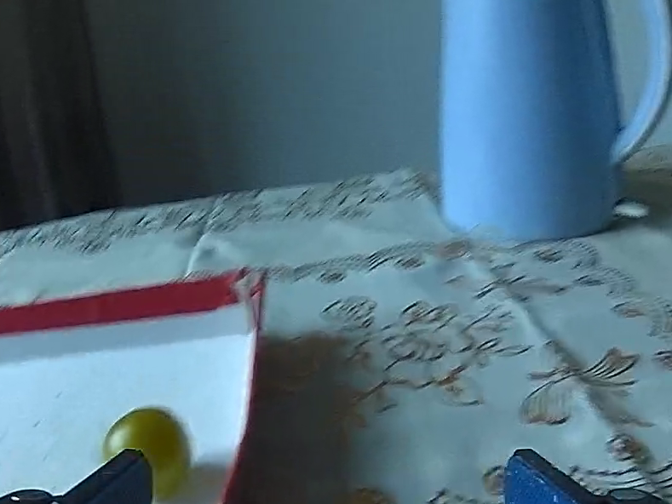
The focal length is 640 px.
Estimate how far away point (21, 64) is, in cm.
113.2
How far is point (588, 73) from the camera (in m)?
0.42
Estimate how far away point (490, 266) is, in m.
0.42
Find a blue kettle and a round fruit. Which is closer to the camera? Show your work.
Blue kettle: pixel (536, 145), depth ≈ 43.6 cm
Round fruit: pixel (152, 432), depth ≈ 22.4 cm
Comparison: 22.4 < 43.6
Answer: round fruit
